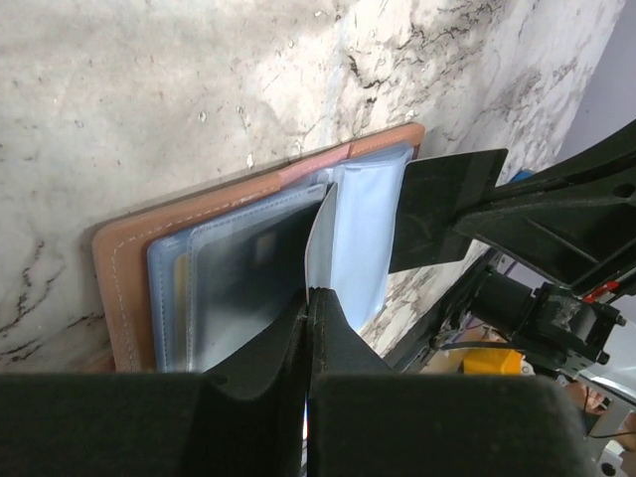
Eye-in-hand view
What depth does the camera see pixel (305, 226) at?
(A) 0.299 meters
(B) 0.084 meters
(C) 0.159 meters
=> C
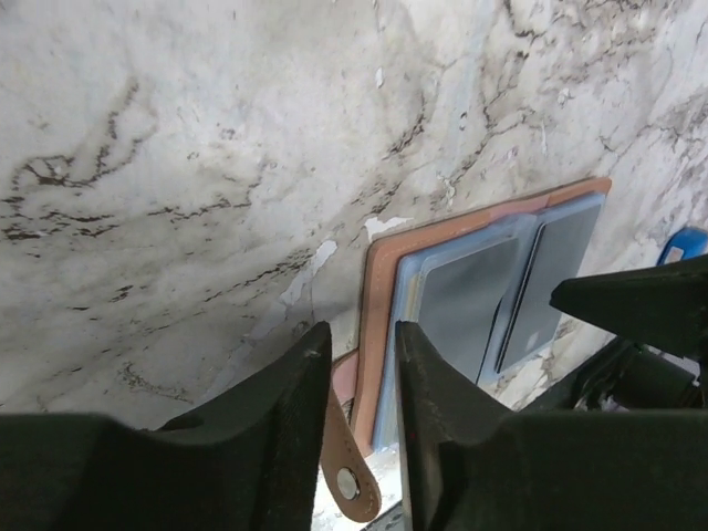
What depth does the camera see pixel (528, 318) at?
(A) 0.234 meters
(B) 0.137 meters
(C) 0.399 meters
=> A
